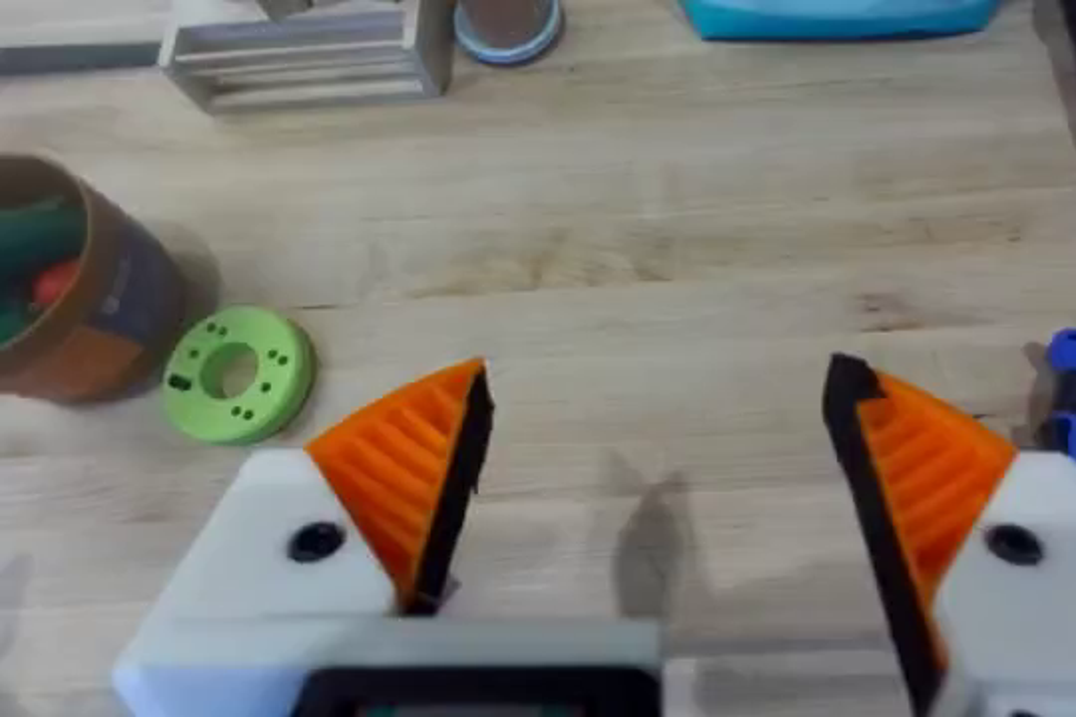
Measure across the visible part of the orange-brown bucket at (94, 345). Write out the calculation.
Real size ≈ 13.1 cm
Opposite edges: (92, 190), (92, 399)
Size in pixels = 399 - 190 = 209 px
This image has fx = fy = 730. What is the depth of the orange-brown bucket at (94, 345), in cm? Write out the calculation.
Distance from the camera = focal length * real size / size in pixels = 730 * 13.1 / 209 = 45.8 cm
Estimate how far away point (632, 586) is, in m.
0.409
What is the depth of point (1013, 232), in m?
0.465
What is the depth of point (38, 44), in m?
0.579
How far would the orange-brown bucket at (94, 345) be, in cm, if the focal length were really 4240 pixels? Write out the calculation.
Distance from the camera = focal length * real size / size in pixels = 4240 * 13.1 / 209 = 265.8 cm
